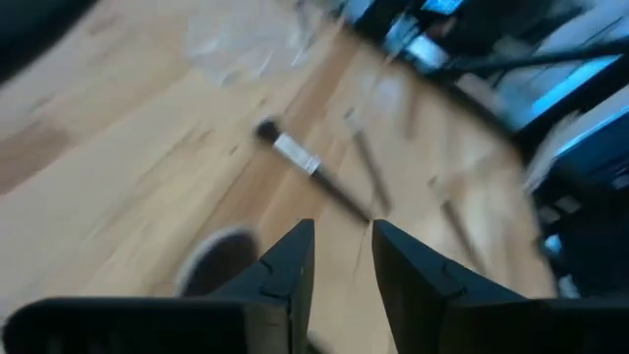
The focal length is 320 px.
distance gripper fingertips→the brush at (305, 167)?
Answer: I'd put it at 210 millimetres.
